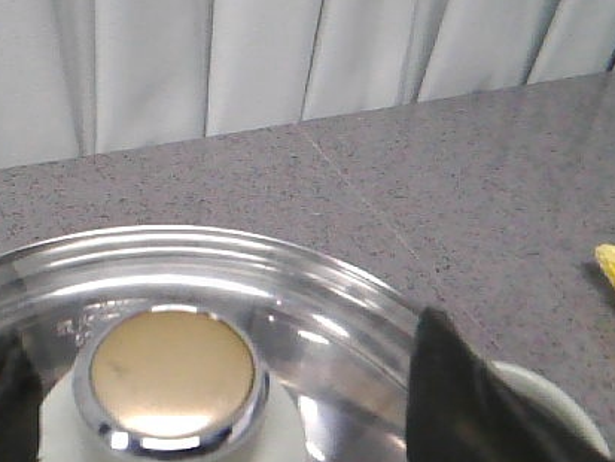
Prompt: What's the distance to pixel x=328, y=78 from the camera position?
Response: Roughly 64.2 cm.

Prompt: Of pixel x=548, y=379 and pixel x=568, y=289, which sits deeper in the scene?
Response: It's pixel x=568, y=289.

Prompt: What distance is pixel x=137, y=64 from the camera at?
Response: Roughly 54.4 cm.

Prompt: Estimate the distance that separates pixel x=250, y=391 and pixel x=328, y=78.
Response: It comes to 50.6 cm.

Prompt: Which would the camera see as farther away: pixel x=250, y=391 or pixel x=512, y=42?
Response: Pixel x=512, y=42, by depth.

Prompt: What's the camera depth reading for pixel x=160, y=234?
Response: Depth: 29.4 cm.

